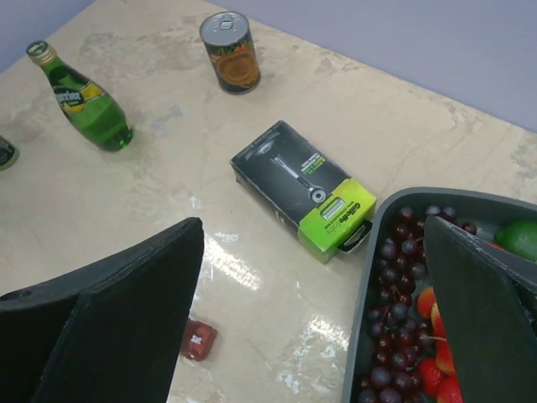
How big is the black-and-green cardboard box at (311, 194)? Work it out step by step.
True span ≈ 19.7 cm
Endpoints: (256, 140), (360, 241)
Span in pixels = √((360 - 256)² + (241 - 140)²) = 145 px
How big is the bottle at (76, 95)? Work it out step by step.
True span ≈ 18.5 cm
Endpoints: (28, 47), (126, 145)
Span in pixels = √((126 - 28)² + (145 - 47)²) = 139 px
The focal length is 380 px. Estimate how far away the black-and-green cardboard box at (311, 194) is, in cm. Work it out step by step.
Depth = focal length · true span / span in pixels = 380 · 19.7 / 145 = 51.6 cm
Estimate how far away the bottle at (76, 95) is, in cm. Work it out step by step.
Depth = focal length · true span / span in pixels = 380 · 18.5 / 139 = 50.6 cm
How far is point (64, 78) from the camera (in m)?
0.477
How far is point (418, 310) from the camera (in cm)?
43.5
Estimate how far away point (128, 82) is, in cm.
66.2
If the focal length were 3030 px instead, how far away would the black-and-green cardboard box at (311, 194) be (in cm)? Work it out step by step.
Depth = focal length · true span / span in pixels = 3030 · 19.7 / 145 = 411.7 cm
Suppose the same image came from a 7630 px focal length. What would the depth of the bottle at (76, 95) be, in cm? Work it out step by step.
Depth = focal length · true span / span in pixels = 7630 · 18.5 / 139 = 1015.5 cm
